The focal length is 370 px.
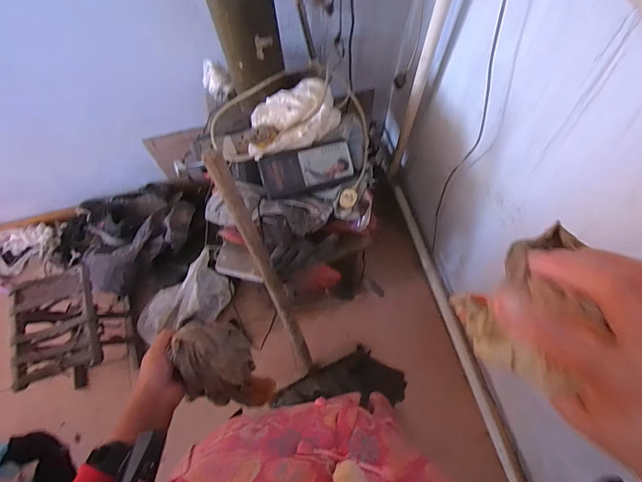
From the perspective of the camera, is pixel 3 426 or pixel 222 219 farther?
pixel 3 426

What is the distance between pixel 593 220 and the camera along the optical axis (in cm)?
64.2

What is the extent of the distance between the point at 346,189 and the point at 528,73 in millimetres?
426

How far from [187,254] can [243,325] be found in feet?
1.142

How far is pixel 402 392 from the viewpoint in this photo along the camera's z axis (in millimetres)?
1316

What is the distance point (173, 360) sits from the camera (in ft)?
1.669

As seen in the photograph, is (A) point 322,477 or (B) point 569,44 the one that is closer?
(A) point 322,477

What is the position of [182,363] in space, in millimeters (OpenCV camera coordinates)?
(-194, 172, 517)

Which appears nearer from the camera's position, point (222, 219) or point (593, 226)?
point (593, 226)

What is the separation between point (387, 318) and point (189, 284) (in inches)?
29.79

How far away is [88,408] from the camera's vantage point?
1.409 metres

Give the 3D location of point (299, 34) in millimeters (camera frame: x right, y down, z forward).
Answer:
(-60, -569, 1013)

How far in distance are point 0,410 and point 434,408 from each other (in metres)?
1.594

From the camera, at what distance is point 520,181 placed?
80.0 centimetres

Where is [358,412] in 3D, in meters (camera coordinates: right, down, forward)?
(0.036, 0.164, 0.353)

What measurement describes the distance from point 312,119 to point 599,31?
56.5 cm

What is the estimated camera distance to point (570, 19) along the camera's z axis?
0.586m

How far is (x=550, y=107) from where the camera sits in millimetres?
671

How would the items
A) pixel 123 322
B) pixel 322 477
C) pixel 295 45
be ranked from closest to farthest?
pixel 322 477, pixel 295 45, pixel 123 322

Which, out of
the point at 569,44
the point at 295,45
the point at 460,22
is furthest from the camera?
the point at 295,45

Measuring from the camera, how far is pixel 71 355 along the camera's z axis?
1.127 meters

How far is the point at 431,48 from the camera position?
0.886m

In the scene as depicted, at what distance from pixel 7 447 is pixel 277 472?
5.234 ft
